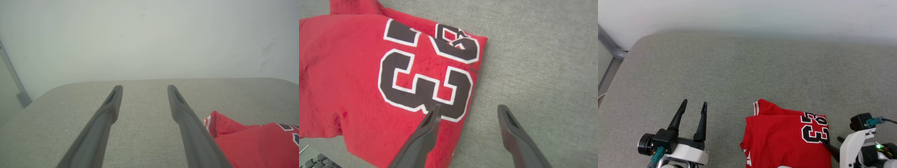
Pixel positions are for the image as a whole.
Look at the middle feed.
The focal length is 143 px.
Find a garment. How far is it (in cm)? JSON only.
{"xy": [340, 84], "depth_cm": 13.0}
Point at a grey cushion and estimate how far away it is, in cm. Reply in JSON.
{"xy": [573, 69], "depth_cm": 13.0}
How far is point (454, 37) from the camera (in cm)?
14.5
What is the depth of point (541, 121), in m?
0.132
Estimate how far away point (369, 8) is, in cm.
14.6
